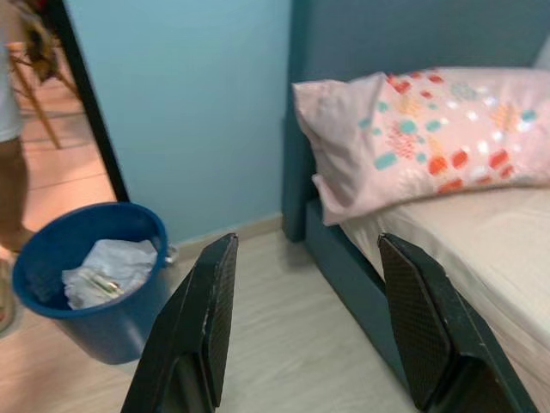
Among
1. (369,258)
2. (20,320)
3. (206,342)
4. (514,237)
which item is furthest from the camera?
(20,320)

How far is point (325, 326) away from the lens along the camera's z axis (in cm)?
91.7

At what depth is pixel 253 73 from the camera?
2.614 feet

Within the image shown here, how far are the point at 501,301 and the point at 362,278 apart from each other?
32.9cm

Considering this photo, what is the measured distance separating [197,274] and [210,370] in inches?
0.85

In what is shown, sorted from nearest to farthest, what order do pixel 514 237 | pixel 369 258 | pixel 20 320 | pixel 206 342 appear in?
pixel 206 342, pixel 514 237, pixel 369 258, pixel 20 320

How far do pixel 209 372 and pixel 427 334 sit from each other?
0.156 feet

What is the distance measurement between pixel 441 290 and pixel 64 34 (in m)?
0.738

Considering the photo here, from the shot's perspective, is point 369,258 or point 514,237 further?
point 369,258

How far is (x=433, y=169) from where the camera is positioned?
58.8cm

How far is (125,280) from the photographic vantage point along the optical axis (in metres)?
0.855

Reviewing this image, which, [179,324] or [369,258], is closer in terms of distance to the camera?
[179,324]

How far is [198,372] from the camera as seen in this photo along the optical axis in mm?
69

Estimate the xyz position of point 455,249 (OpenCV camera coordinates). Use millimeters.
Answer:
(289, 78, 563)

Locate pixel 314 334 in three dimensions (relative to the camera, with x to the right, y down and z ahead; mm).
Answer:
(99, 342, 900)

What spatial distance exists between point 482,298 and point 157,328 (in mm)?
571

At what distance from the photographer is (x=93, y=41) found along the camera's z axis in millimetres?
630

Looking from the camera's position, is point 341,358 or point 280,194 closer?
point 341,358

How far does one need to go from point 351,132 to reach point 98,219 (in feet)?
2.116

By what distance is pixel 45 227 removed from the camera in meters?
0.778

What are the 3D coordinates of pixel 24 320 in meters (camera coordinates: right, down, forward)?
(-0.660, 0.313, 0.913)

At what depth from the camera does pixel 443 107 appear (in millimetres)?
628

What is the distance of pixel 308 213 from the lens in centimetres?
98.4
